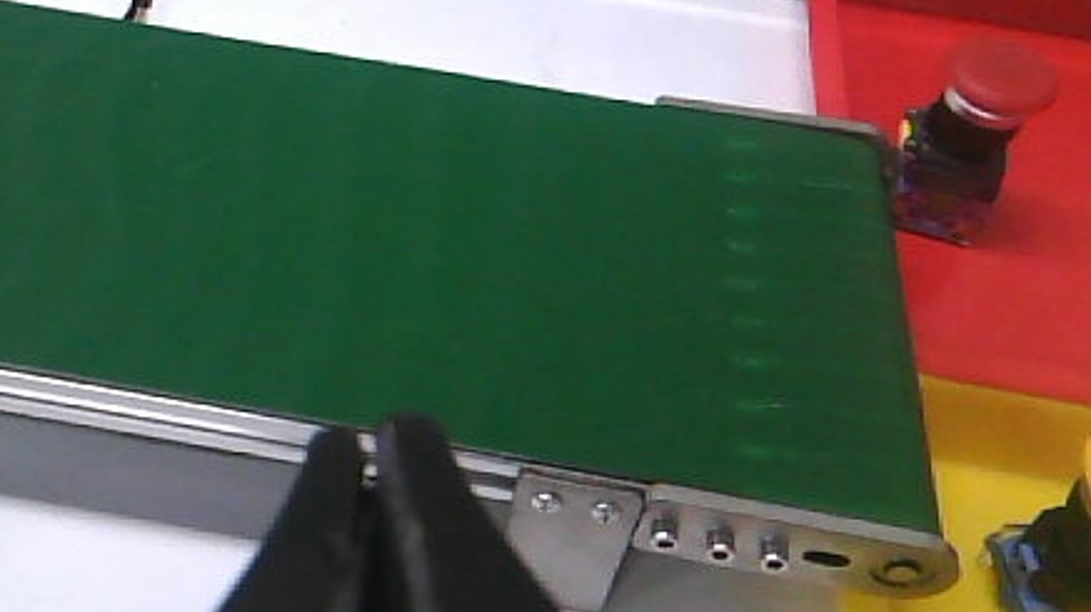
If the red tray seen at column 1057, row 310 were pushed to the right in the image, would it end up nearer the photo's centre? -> No
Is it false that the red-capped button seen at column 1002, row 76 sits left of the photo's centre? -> Yes
